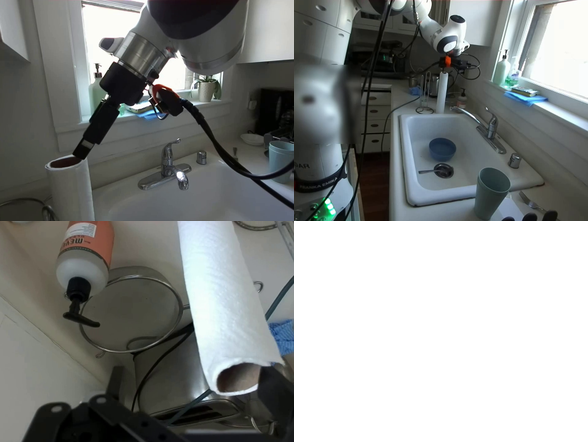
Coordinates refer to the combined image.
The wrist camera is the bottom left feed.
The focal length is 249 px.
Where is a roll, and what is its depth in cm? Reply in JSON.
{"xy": [228, 306], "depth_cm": 17.9}
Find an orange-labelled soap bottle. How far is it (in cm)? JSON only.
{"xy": [86, 251], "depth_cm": 28.9}
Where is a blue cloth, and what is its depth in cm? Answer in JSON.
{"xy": [287, 337], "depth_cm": 53.1}
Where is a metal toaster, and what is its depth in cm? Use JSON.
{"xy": [170, 370], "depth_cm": 52.7}
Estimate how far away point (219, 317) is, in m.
0.18
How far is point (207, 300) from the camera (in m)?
0.19
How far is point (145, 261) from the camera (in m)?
0.41
